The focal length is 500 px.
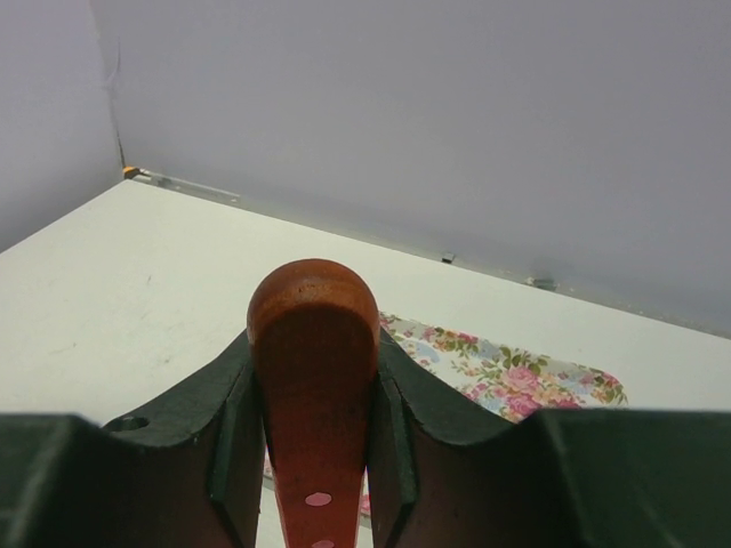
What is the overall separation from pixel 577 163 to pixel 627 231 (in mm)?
99

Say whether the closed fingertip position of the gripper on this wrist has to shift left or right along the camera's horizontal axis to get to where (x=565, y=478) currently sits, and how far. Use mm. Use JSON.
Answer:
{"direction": "right", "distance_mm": 27}

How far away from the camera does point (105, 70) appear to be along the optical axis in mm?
689

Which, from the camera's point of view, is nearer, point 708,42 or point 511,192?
point 708,42

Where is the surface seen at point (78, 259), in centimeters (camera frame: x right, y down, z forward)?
(-33.9, -1.7, 55.8)

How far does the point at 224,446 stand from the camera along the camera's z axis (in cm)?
6.3

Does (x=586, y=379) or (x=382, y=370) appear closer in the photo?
(x=382, y=370)

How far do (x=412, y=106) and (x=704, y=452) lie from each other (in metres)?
0.585

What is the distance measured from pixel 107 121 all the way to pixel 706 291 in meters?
0.831

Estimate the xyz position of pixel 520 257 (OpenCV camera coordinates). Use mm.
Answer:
(194, -21, 642)

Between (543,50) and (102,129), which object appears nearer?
(543,50)

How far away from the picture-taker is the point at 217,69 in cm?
63.3

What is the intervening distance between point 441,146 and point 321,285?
1.738 ft

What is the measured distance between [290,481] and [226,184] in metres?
0.662

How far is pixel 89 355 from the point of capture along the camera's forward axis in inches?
17.59

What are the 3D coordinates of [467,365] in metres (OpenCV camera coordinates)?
(0.097, 0.088, 0.486)

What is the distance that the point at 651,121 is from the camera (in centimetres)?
51.1

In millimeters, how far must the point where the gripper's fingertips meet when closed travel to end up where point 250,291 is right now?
410

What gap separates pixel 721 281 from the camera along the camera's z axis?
57.9 cm

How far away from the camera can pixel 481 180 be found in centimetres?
60.4

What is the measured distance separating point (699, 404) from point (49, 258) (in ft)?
2.294

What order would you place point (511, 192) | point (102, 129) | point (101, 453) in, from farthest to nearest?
point (102, 129), point (511, 192), point (101, 453)

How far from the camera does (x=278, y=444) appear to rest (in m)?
0.118

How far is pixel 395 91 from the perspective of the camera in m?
0.576

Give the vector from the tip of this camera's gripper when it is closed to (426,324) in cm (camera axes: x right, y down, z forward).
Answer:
(7.6, 3.4, 36.2)

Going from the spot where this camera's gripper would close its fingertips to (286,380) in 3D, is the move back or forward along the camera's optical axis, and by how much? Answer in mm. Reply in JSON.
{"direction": "back", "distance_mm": 44}

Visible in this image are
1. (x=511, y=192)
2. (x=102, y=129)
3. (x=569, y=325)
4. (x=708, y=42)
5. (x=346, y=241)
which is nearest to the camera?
(x=708, y=42)
